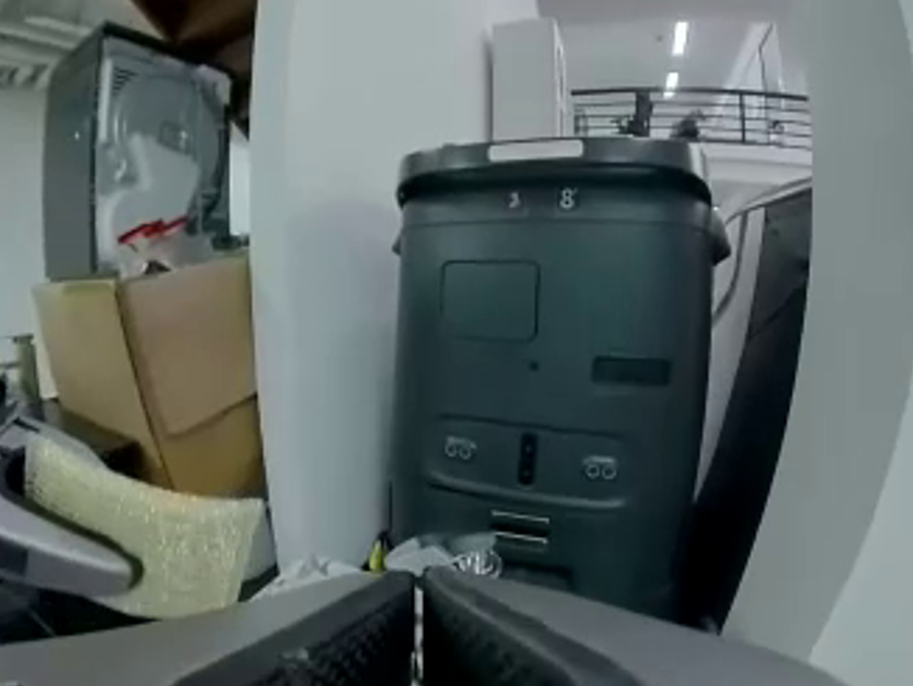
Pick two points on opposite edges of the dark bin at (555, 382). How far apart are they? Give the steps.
Physical size ≈ 53.5 cm
Edges: (395, 368), (706, 379)
Apparent size = √((706 − 395)² + (379 − 368)²) = 311 px
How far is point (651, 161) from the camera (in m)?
0.512
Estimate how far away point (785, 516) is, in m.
0.405
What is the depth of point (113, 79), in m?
1.118
